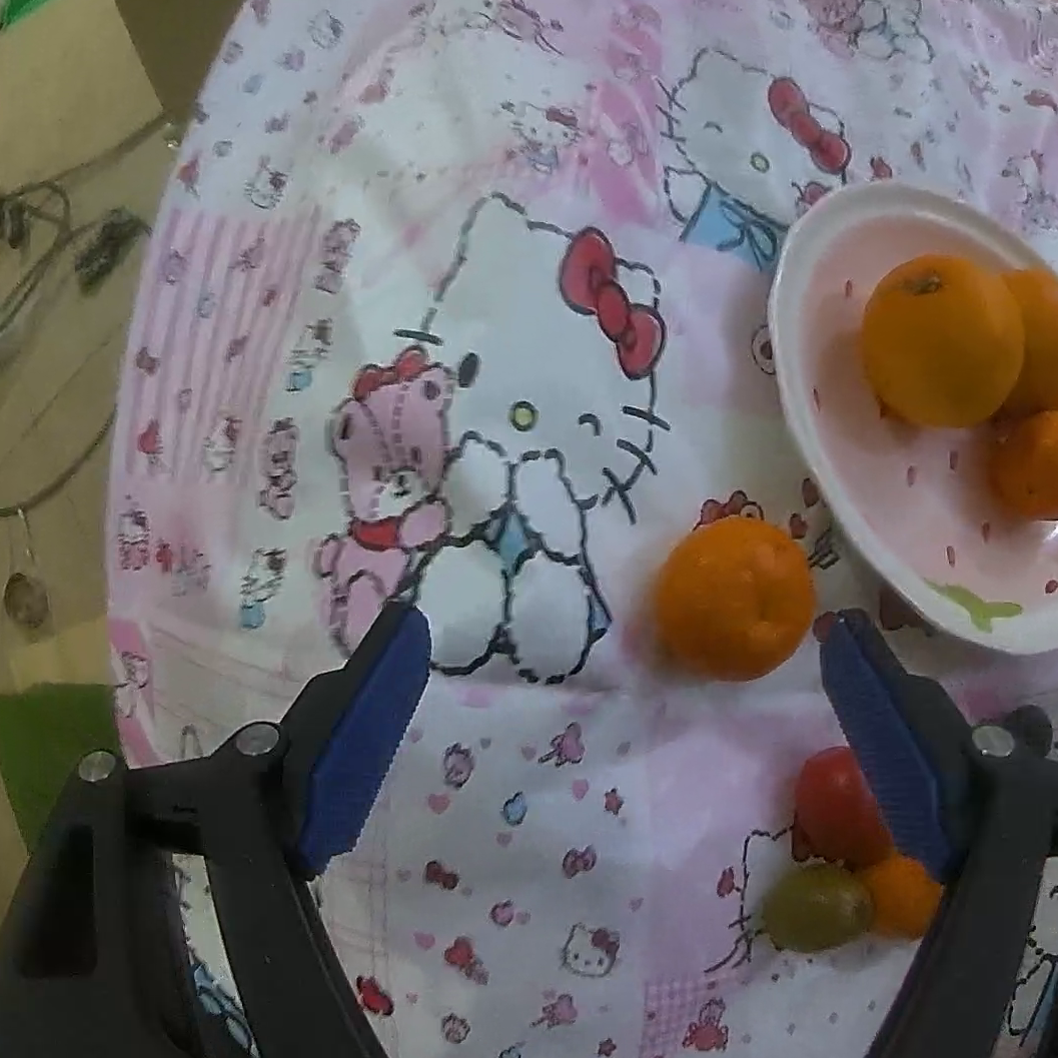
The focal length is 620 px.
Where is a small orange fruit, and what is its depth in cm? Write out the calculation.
Position in the image: (733, 595)
Edge pixels: (735, 518), (735, 679)
Apparent span = 679 − 518 = 161 px
True span ≈ 4.2 cm
Depth = focal length × true span ÷ apparent span = 620 × 4.2 ÷ 161 = 16.2 cm
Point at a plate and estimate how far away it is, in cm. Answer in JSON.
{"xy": [1011, 586], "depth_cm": 19.6}
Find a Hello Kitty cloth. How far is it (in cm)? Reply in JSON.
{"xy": [516, 124], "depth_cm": 18.7}
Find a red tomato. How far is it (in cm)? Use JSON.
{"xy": [839, 816], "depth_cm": 14.6}
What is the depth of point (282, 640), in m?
0.142
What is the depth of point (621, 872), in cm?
13.8
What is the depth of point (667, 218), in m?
0.203
